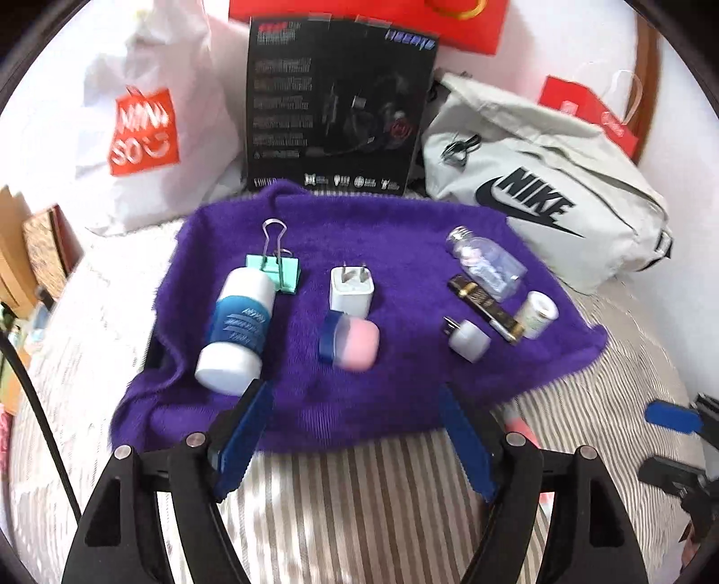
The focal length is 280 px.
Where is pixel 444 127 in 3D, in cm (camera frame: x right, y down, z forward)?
(11.4, -23.7, 28.5)

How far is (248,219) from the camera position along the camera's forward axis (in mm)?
233

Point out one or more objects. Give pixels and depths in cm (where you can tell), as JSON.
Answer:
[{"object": "black headset box", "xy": [337, 103], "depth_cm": 24.5}, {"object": "white roll", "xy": [537, 315], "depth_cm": 18.9}, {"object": "clear bottle", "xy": [488, 263]}, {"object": "small white adapter", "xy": [468, 339], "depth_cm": 17.5}, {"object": "grey Nike bag", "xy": [539, 189], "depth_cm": 24.6}, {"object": "white Miniso bag", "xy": [144, 130]}]

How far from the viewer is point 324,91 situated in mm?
231

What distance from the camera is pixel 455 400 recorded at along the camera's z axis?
9.2 cm

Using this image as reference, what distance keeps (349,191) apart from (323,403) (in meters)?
0.28

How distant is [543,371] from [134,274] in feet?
1.18

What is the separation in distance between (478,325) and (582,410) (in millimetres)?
129

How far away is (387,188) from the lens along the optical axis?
0.34 metres

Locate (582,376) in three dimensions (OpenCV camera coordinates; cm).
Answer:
(21.3, 6.1, 18.9)

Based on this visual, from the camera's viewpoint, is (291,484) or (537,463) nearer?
(537,463)

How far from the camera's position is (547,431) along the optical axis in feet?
0.51

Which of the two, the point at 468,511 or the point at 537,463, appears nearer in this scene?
the point at 537,463

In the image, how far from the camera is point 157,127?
158 millimetres

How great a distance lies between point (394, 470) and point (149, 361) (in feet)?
0.50

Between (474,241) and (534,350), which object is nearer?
(534,350)

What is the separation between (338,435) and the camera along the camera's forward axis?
0.429 feet

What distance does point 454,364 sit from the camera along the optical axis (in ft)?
0.60
